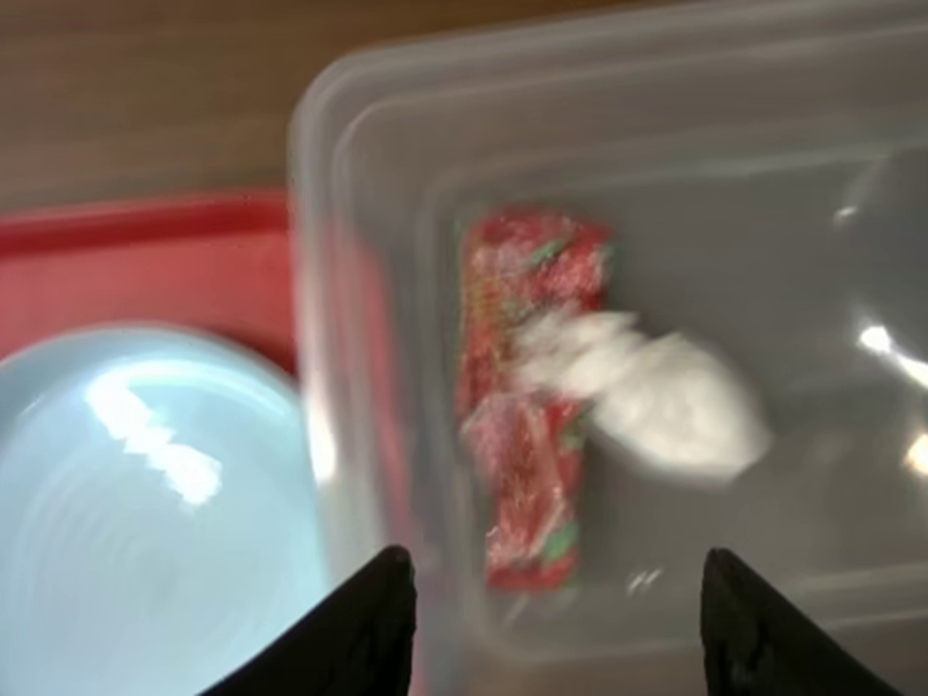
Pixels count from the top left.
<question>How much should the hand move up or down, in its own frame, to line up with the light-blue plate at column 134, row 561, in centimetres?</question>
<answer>10.3 cm down</answer>
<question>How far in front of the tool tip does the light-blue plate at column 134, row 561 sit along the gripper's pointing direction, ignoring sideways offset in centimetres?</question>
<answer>10.9 cm</answer>
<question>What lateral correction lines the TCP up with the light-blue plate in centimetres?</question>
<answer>16.3 cm to the left</answer>
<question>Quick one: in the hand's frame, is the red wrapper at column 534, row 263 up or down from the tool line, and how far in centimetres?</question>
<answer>0.3 cm up</answer>
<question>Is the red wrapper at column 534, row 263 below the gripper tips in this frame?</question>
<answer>no</answer>
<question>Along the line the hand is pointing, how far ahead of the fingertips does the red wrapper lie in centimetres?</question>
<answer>14.9 cm</answer>
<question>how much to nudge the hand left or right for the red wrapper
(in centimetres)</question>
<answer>0.9 cm to the left</answer>
